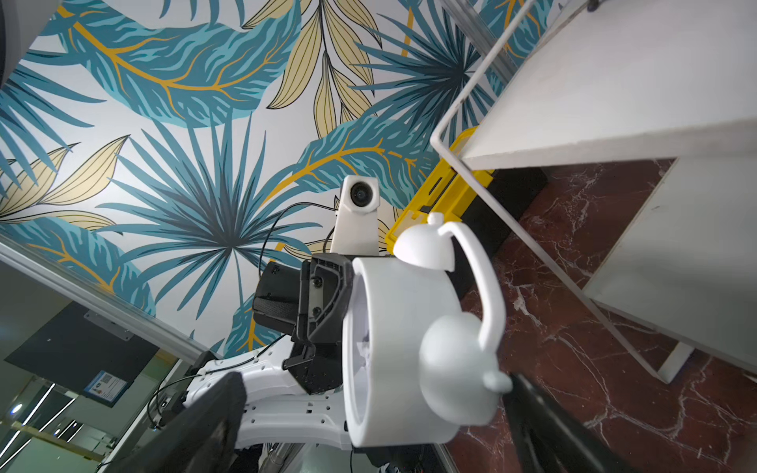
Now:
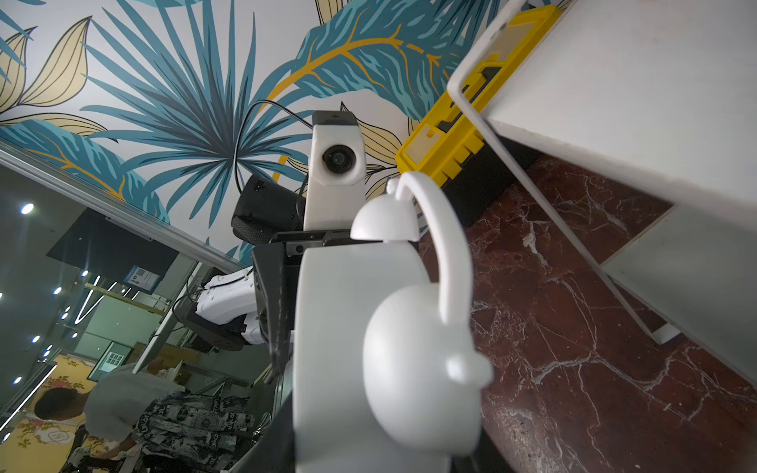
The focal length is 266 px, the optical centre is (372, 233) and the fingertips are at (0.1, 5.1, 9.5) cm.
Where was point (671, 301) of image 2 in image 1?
[662, 310]
